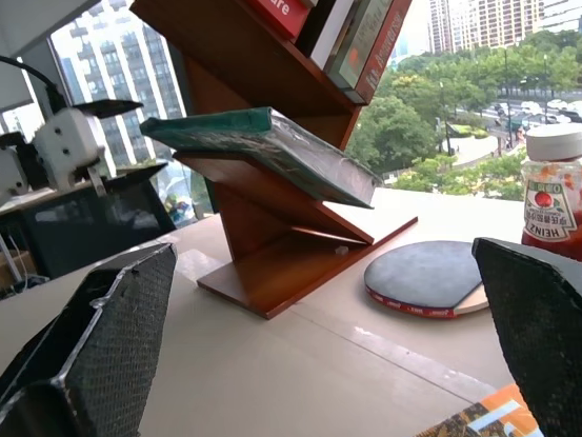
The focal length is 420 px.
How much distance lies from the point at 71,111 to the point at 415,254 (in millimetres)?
379

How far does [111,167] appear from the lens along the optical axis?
42.1cm

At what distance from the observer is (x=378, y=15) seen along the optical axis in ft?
1.281

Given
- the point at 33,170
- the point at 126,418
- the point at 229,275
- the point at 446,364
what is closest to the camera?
the point at 126,418

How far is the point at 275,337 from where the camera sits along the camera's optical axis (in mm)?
401

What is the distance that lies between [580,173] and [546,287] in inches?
12.42

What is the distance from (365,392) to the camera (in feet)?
1.016

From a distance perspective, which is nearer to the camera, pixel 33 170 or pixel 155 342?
pixel 155 342

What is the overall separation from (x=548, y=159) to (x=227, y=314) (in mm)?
341

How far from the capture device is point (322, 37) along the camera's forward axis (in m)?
0.375

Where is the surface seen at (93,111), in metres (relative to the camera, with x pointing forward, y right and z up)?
(0.392, -0.190, 0.103)

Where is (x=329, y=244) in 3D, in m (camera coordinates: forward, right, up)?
(0.550, 0.051, -0.034)

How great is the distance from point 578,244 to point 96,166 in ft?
1.431

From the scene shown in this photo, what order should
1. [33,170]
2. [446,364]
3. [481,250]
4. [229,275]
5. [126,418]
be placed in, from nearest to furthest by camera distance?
[126,418] < [481,250] < [446,364] < [33,170] < [229,275]

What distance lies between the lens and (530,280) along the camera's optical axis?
3.10 inches

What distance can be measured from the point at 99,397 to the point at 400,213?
585mm

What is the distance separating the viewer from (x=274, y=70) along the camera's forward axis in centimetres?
41.3

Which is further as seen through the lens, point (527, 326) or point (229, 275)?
point (229, 275)

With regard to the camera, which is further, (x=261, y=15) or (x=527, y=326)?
(x=261, y=15)

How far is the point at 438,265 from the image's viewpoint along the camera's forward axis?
42.8 centimetres

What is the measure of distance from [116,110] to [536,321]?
1.392 ft

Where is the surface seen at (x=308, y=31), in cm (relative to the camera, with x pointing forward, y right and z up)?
(38.2, 1.7, 17.5)

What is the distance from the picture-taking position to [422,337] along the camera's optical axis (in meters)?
0.347
